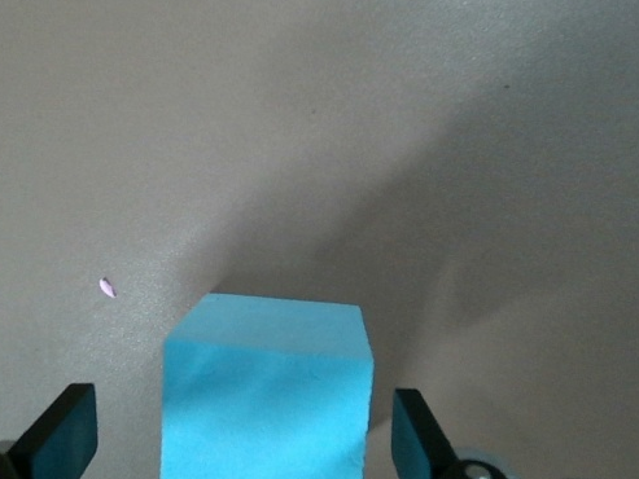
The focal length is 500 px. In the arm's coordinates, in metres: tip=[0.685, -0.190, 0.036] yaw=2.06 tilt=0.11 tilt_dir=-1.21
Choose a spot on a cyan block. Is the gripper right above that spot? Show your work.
Cyan block: pixel (263, 407)
Going straight down, the gripper lands at: (244, 414)
Error right in the image ~ 0.009 m
Error up in the image ~ 0.010 m
Image right, in the arm's axes = (cos(yaw), sin(yaw)) = (cos(2.06), sin(2.06)) = (-0.470, 0.883)
Image up, in the arm's axes = (-sin(yaw), cos(yaw)) = (-0.883, -0.470)
Move = error right * image right + error up * image up = 0.009 * (-0.470, 0.883) + 0.010 * (-0.883, -0.470) = (-0.013, 0.003) m
Goal = tip + move = (0.685, -0.190) + (-0.013, 0.003) = (0.672, -0.187) m
Length of the move = sqrt((-0.013)**2 + 0.003**2) = 0.013 m
Lined up (within 0.02 m)? 0.013 < 0.02, so yes
